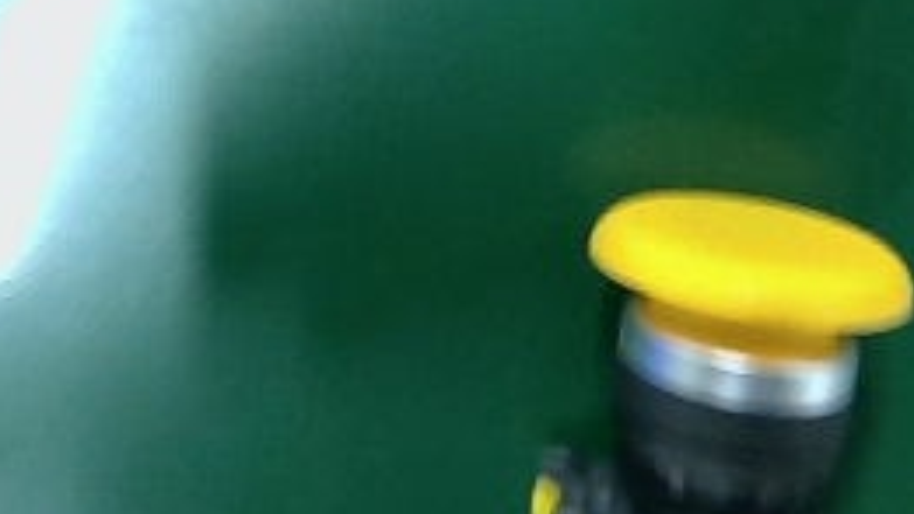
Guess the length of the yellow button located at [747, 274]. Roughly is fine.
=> 0.04 m.
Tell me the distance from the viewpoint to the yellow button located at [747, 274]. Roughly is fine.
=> 0.21 m.
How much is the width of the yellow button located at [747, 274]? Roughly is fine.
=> 0.02 m.
